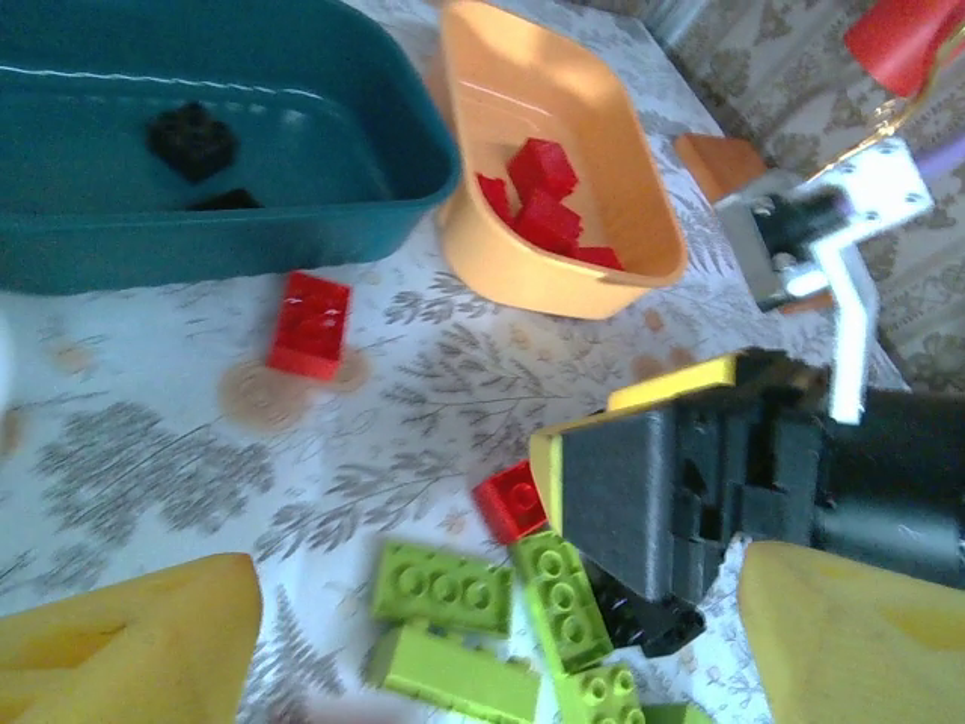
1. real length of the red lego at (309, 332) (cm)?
5.0 centimetres
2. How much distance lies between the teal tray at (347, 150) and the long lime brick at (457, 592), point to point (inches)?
11.0 inches
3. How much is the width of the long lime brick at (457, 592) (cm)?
3.2 centimetres
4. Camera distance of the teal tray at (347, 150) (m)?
0.380 metres
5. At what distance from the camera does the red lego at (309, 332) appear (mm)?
280 millimetres
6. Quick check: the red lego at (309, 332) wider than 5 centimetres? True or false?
False
